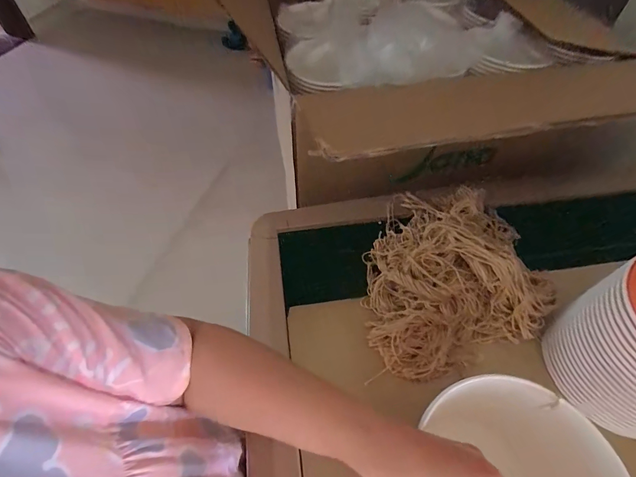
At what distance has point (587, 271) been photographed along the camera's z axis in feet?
1.647

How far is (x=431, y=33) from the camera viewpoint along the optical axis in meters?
0.466

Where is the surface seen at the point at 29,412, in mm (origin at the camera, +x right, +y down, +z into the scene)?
(-164, 99, 194)

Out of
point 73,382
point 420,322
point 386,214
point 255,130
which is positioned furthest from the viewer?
point 255,130

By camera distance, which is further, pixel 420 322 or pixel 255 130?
pixel 255 130

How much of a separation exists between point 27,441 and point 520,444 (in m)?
0.366

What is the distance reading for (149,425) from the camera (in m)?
0.290

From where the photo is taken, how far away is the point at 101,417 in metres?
0.237

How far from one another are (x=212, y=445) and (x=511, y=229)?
1.685 feet

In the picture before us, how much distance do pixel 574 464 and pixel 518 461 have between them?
42mm

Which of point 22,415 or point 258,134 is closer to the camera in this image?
point 22,415

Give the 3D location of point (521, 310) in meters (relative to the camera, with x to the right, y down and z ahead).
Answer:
(0.261, 0.093, 0.438)

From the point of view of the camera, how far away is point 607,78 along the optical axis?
25.53 inches

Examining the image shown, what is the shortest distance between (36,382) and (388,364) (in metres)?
0.357

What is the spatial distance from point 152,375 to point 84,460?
6.6cm

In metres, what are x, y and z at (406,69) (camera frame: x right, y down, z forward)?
(0.136, -0.260, 0.525)

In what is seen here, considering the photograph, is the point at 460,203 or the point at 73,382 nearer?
the point at 73,382

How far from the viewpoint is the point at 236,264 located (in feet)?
5.571

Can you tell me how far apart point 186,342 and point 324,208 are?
32.6cm

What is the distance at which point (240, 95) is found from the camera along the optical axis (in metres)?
0.988

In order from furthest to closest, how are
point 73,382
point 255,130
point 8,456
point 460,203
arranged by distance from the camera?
point 255,130, point 460,203, point 73,382, point 8,456

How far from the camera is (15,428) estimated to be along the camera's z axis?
0.186 metres

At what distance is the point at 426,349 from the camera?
17.33 inches
